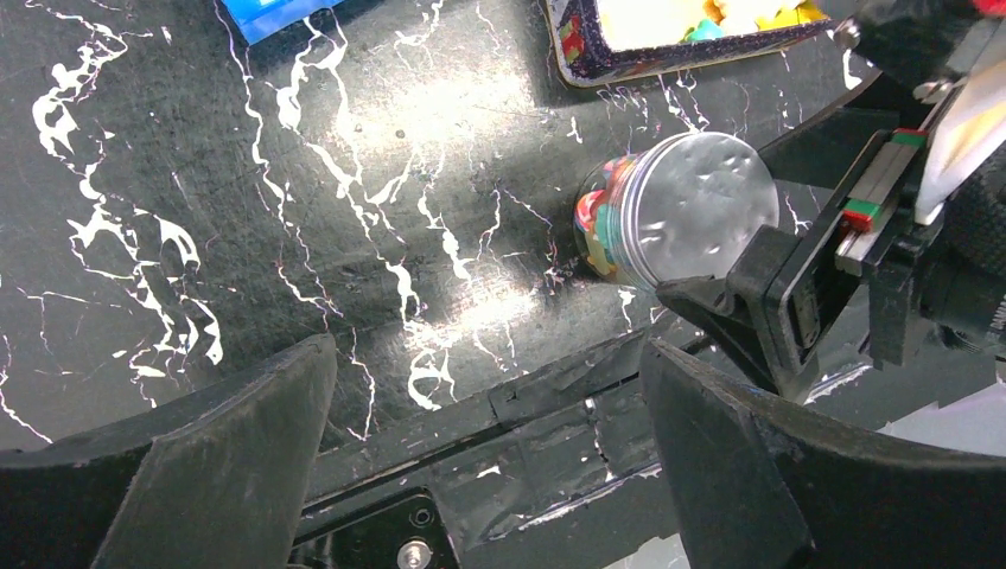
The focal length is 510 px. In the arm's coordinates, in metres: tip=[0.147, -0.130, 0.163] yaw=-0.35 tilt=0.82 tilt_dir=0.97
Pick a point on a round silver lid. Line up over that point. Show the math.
Round silver lid: pixel (700, 208)
Spot straight below the gripper: (421, 297)
Offset right in the image ~ 0.127 m
Offset up in the image ~ 0.049 m
Image right, in the arm's axes = (cos(yaw), sin(yaw)) = (cos(-0.35), sin(-0.35)) = (0.939, -0.343)
Image up, in the arm's axes = (-sin(yaw), cos(yaw)) = (0.343, 0.939)
Move = offset right * image right + offset up * image up = 0.127 * (0.939, -0.343) + 0.049 * (0.343, 0.939) = (0.136, 0.002) m
Target = tip + move = (0.147, -0.130) + (0.136, 0.002) = (0.283, -0.128) m
Length of the move = sqrt(0.136**2 + 0.002**2) = 0.136 m
Lined up before the move (within 0.02 m)? 0.136 >= 0.02, so no
